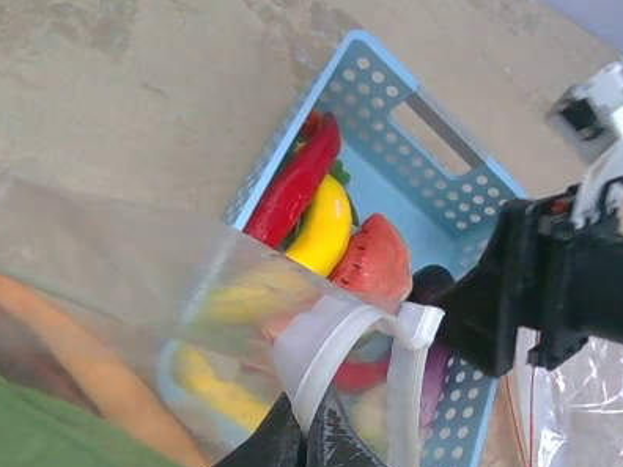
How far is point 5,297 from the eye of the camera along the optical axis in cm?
30.8

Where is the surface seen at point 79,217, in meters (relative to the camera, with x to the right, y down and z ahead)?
(-0.132, -0.008, 0.359)

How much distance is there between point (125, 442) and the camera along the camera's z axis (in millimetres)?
288

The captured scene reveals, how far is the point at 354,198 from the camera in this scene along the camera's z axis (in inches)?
19.42

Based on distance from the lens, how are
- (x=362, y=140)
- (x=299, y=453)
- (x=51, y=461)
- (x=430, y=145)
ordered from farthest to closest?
1. (x=430, y=145)
2. (x=362, y=140)
3. (x=51, y=461)
4. (x=299, y=453)

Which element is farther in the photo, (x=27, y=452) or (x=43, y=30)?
(x=43, y=30)

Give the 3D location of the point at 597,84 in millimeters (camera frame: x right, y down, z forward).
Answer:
(140, -73, 300)

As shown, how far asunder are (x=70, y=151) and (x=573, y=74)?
0.663 m

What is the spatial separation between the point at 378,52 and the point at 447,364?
0.225 m

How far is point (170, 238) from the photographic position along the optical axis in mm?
374

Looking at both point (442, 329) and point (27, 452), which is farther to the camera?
point (442, 329)

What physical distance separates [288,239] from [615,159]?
0.685ft

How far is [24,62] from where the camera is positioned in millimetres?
380

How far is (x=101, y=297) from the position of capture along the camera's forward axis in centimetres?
32.5

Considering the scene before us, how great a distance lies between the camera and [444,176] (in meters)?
0.514

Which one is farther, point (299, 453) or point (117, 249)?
point (117, 249)

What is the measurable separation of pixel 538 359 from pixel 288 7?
354 millimetres

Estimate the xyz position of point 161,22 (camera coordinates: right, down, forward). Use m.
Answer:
(-0.104, -0.146, 0.448)

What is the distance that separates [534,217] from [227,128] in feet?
0.762

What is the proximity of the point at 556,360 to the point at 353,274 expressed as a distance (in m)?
0.147

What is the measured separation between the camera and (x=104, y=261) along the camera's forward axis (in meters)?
0.346

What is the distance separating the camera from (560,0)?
0.822 meters

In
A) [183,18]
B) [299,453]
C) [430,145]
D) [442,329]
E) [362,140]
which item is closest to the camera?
[299,453]
